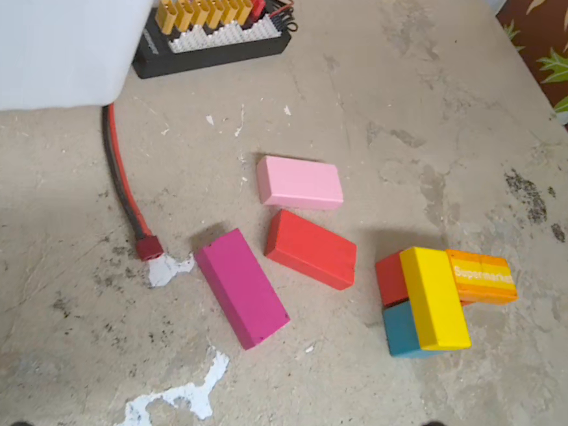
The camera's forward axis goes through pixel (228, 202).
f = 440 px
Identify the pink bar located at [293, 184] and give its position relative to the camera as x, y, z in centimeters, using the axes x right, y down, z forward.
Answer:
(4.5, -1.2, 30.0)
